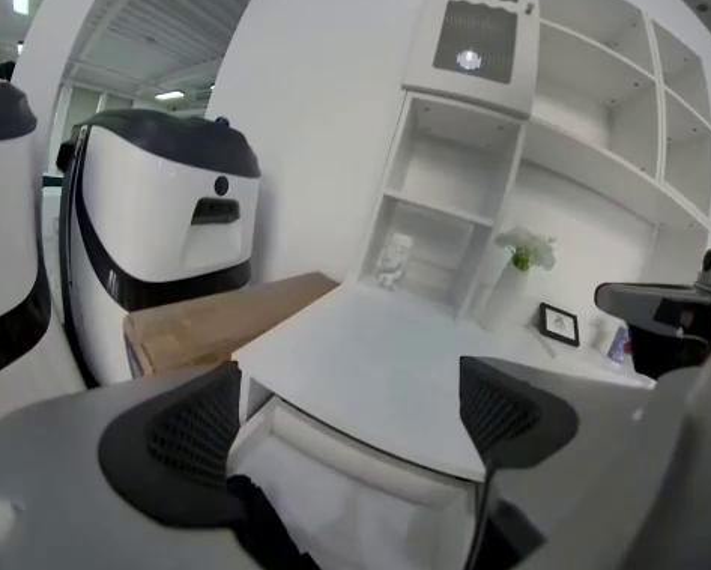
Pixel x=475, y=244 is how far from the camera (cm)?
Roughly 53.3 cm from the viewpoint.
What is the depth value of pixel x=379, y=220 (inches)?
The depth is 21.2 in.
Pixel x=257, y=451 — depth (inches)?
Depth: 13.0 in.
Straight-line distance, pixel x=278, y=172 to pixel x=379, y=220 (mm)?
Best guess: 570 mm.
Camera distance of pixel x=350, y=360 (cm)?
Roughly 31.2 cm from the viewpoint.
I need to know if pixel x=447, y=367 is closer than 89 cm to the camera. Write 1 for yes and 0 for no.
1
